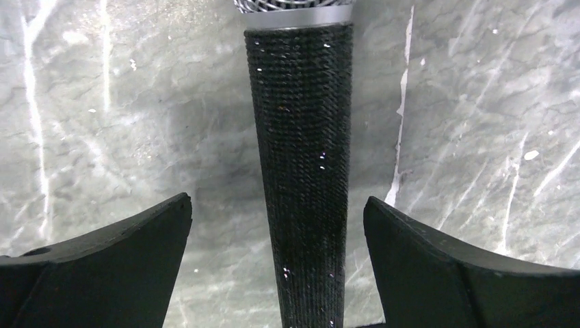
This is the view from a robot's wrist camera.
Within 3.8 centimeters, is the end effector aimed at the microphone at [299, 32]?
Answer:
Nope
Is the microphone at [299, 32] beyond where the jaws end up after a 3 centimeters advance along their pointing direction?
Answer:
Nope
